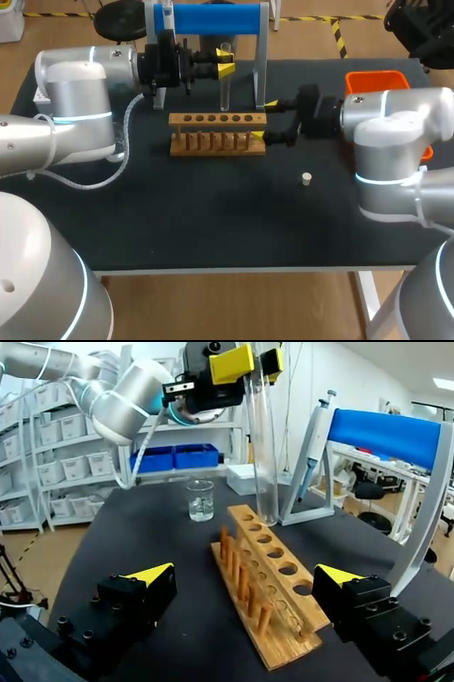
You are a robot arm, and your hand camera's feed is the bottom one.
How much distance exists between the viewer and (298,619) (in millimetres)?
204

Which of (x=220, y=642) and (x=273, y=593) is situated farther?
(x=273, y=593)

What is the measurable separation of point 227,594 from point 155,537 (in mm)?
210

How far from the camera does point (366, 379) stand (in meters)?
2.365

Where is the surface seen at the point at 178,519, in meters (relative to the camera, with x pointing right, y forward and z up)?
(-0.120, 0.471, -0.019)

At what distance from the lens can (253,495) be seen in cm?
60.1

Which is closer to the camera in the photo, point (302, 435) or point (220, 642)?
point (220, 642)

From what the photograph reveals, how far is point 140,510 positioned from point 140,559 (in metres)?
0.211

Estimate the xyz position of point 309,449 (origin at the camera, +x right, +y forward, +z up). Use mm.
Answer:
(152, 324, 114)

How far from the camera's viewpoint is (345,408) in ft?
8.361

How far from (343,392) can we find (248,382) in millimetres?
3539

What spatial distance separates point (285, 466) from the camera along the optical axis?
2694 mm

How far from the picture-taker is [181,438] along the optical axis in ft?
7.183

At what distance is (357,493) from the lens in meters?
1.267

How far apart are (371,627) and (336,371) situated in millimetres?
3628

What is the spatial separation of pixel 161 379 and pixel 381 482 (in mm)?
3490

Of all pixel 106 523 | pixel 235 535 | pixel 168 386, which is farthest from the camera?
pixel 106 523

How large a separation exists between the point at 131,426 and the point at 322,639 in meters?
0.456

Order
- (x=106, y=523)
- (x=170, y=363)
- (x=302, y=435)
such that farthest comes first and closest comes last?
(x=302, y=435), (x=170, y=363), (x=106, y=523)

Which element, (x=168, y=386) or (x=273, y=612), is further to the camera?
(x=273, y=612)

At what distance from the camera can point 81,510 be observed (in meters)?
1.669

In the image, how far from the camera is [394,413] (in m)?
2.819

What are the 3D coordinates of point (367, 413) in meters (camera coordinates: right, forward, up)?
(0.226, 0.227, 0.158)
